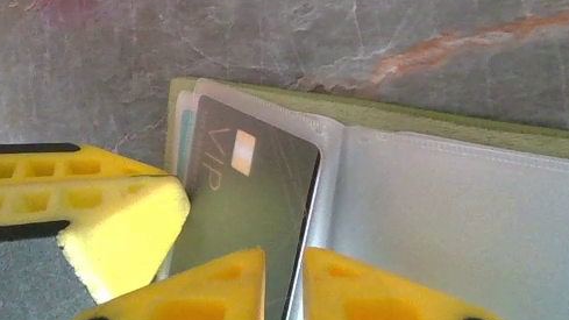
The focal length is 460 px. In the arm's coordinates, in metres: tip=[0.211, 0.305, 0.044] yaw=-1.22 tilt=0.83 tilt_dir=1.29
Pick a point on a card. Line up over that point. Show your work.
Card: pixel (251, 172)
Going straight down, the gripper lands at: (346, 243)
Gap right in the picture ≈ -0.030 m
Gap up in the picture ≈ 0.014 m
Picture right, in the arm's axes = (cos(yaw), sin(yaw)) = (cos(-1.22), sin(-1.22)) = (0.344, -0.939)
Picture up, in the arm's axes = (-sin(yaw), cos(yaw)) = (0.939, 0.344)
Move = gap right × picture right + gap up × picture up = -0.030 × (0.344, -0.939) + 0.014 × (0.939, 0.344) = (0.003, 0.033) m
Goal = tip + move = (0.211, 0.305) + (0.003, 0.033) = (0.214, 0.338) m
Length of the move = √(0.003² + 0.033²) = 0.033 m
Already lined up (within 0.02 m)? 0.033 ≥ 0.02, so no
